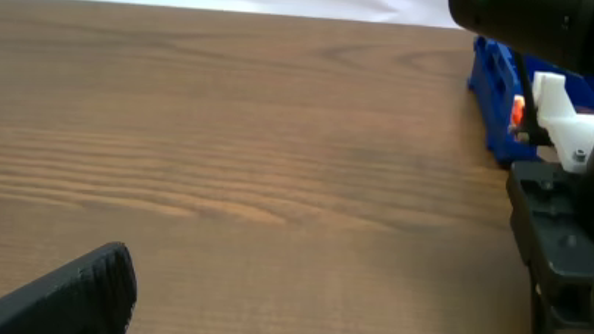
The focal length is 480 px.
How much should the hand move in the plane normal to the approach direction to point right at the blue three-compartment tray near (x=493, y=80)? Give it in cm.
Right 9.8cm and down 9.1cm.
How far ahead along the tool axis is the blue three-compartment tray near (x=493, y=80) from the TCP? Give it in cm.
About 30.7cm.
